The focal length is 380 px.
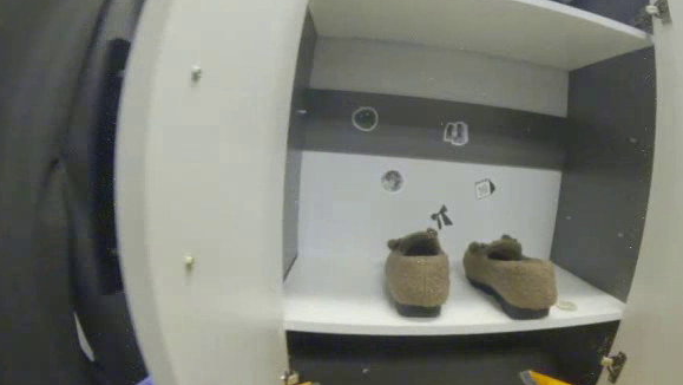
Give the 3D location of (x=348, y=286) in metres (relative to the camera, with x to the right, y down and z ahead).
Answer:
(0.007, 0.154, 0.532)

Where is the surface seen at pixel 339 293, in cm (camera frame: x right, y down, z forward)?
(-0.6, 15.5, 49.6)

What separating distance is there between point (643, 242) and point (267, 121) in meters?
0.52

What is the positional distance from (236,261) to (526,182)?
0.63 metres

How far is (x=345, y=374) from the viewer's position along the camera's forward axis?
555mm

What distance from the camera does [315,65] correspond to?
2.266ft

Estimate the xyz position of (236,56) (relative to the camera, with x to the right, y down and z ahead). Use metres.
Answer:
(-0.069, -0.096, 0.218)

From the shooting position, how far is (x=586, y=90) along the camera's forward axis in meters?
0.59

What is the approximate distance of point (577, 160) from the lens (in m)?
0.63

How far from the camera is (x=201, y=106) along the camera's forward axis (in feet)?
0.59

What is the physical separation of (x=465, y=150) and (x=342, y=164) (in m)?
0.24

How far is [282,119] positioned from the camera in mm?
378

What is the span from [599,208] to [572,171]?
12.9 cm

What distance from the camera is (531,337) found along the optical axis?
653mm

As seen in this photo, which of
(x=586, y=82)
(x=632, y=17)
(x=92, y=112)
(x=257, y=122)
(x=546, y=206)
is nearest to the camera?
(x=257, y=122)

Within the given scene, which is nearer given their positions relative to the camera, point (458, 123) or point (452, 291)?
point (452, 291)

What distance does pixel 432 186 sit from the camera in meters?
0.71

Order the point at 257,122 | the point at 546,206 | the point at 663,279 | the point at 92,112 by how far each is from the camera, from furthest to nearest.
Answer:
the point at 92,112
the point at 546,206
the point at 663,279
the point at 257,122

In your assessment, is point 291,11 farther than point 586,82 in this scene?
No

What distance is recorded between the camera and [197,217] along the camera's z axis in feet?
0.62

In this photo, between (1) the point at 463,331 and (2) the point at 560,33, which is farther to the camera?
(2) the point at 560,33

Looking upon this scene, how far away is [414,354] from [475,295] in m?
0.21

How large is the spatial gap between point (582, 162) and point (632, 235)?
222mm
